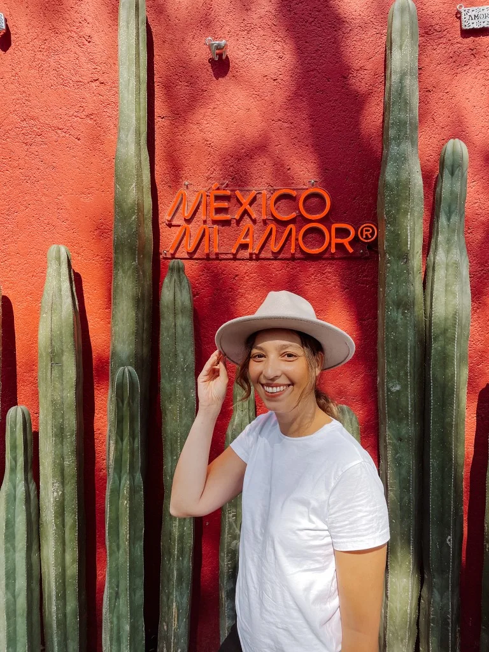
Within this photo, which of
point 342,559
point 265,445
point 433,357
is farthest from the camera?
point 433,357

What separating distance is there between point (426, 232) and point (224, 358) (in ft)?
4.68

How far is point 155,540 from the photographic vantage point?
2600 millimetres

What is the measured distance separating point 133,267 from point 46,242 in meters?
0.60

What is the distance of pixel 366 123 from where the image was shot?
2.50 m

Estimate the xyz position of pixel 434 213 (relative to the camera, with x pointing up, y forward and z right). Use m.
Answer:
(0.53, 2.35, 0.89)

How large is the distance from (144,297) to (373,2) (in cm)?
181

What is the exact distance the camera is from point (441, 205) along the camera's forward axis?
2.24 m

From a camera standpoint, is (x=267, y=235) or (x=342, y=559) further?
(x=267, y=235)

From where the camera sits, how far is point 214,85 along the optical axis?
2523 mm

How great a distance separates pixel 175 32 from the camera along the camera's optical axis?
8.24 feet

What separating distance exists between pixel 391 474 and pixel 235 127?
1846 millimetres

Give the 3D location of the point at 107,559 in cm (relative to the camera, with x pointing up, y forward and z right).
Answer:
(-103, 221, -61)

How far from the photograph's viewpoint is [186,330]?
94.0 inches

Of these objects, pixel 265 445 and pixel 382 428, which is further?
pixel 382 428

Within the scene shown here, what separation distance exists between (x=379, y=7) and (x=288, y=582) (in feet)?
8.36

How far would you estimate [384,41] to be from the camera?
2449 millimetres

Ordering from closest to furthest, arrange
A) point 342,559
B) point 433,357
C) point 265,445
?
point 342,559 → point 265,445 → point 433,357

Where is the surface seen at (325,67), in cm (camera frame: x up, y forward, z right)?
(128, 248, 40)

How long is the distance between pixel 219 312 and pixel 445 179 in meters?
1.24

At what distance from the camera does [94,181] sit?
2586 mm

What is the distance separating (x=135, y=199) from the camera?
2.34 metres
